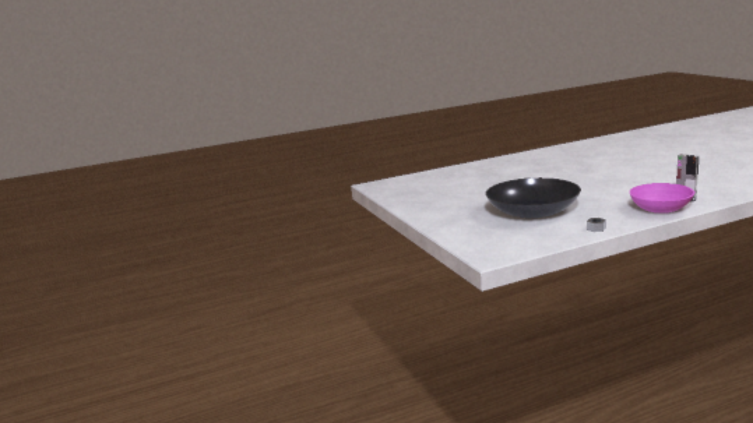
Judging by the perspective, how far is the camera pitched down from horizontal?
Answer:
18 deg
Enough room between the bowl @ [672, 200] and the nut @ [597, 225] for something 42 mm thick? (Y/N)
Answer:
Y
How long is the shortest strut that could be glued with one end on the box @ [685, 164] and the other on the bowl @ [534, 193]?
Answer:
158 mm
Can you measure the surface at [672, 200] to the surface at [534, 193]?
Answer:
236 mm
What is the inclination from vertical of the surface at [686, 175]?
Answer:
0 deg
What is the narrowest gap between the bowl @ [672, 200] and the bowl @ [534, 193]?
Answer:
75 mm
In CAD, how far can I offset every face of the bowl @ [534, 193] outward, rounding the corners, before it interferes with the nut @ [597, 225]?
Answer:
46 mm
